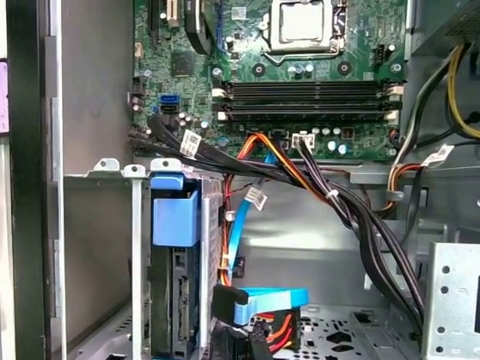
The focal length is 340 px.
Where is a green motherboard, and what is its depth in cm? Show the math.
Position in the image: (364, 66)
Endpoints: (134, 80), (403, 80)
Span in pixels = 403 − 134 = 269 px
True span ≈ 24.1 cm
Distance from the camera = focal length × true span ÷ span in pixels = 340 × 24.1 ÷ 269 = 30.5 cm
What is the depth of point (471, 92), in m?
0.294
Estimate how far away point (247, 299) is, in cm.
13.3
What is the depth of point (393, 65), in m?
0.291
